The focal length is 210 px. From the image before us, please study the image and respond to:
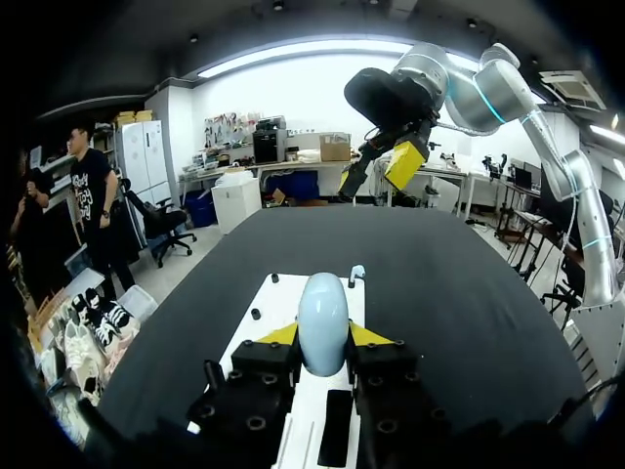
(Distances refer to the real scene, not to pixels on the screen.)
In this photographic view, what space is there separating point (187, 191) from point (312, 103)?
2.52m

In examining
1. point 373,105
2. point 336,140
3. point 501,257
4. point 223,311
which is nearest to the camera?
point 373,105

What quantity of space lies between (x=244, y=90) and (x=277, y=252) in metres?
3.47

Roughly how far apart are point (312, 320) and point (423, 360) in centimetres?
18.8

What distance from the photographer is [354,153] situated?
261.6 cm

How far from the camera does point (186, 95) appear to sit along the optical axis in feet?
7.57

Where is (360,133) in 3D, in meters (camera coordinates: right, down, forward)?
(0.485, -1.605, 2.599)

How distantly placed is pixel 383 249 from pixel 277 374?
1.240 ft

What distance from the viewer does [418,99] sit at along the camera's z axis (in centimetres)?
19.0

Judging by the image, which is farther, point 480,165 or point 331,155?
point 480,165

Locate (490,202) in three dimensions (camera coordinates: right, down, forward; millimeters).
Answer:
(2898, -767, 2736)

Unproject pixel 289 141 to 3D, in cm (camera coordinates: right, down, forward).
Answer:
(-53.7, -151.4, 267.1)

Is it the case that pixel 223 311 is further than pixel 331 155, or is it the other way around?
pixel 331 155

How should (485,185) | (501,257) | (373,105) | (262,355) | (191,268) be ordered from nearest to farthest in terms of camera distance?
(262,355) < (373,105) < (501,257) < (191,268) < (485,185)

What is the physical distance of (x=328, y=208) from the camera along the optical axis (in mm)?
657

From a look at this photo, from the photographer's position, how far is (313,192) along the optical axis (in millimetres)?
2840

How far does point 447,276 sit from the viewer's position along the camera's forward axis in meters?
0.32

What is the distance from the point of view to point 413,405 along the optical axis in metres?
0.04

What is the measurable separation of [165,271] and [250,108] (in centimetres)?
265.0

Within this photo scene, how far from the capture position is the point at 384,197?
8.394 feet

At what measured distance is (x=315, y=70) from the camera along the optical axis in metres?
2.23

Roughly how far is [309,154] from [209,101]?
2364 mm

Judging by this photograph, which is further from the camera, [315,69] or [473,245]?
[315,69]
